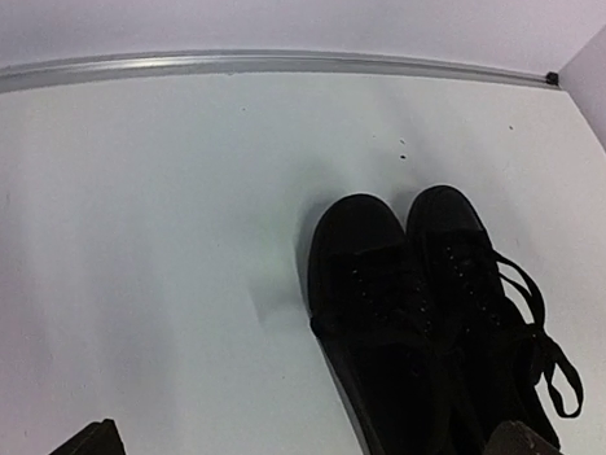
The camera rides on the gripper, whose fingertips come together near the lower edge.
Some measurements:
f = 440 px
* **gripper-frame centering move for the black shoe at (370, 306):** 4.1cm right, then 9.2cm down
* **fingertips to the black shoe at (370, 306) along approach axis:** 18.5cm
